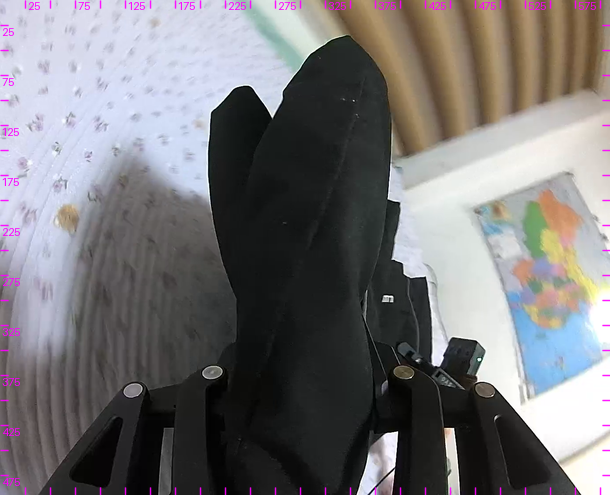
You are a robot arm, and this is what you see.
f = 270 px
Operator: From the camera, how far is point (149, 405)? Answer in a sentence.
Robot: The estimated depth of point (149, 405) from the camera is 63 mm.
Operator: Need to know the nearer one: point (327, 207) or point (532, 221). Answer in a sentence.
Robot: From the camera's viewpoint, the closer of point (327, 207) and point (532, 221) is point (327, 207).
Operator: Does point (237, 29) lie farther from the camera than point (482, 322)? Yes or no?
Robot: No
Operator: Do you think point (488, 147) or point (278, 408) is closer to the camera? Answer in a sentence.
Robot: Out of point (488, 147) and point (278, 408), closest to the camera is point (278, 408).
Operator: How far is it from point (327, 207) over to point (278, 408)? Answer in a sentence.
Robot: The Euclidean distance from point (327, 207) to point (278, 408) measures 67 mm.
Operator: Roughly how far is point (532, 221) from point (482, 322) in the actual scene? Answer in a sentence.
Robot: The real-world distance between point (532, 221) and point (482, 322) is approximately 551 mm.
